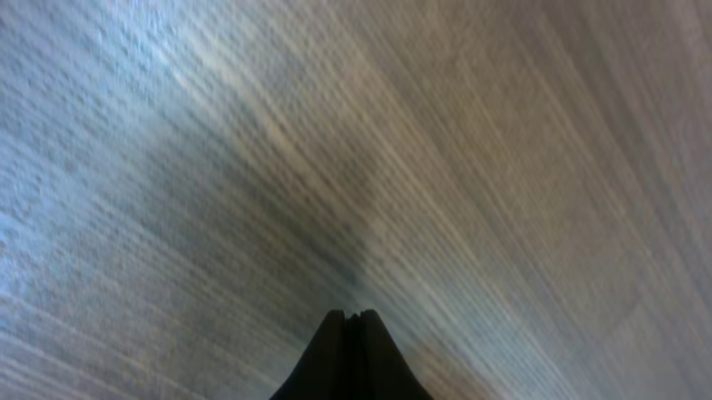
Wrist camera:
Given 4 inches, is pixel 574,303 nearer the camera than that? Return a boolean.
=> False
Check whether the distance from the camera to pixel 511,322 exceeds 5 inches. Return a boolean.
=> True
What's the length of the vector from pixel 330,232 to pixel 574,303? A rough figure will do.
=> About 5 inches.
Say whether pixel 76,115 is located less than 1.8 inches from the camera that shot this. Return a boolean.
=> False
Which is the more distant of pixel 653,39 and pixel 330,232?
=> Pixel 653,39.
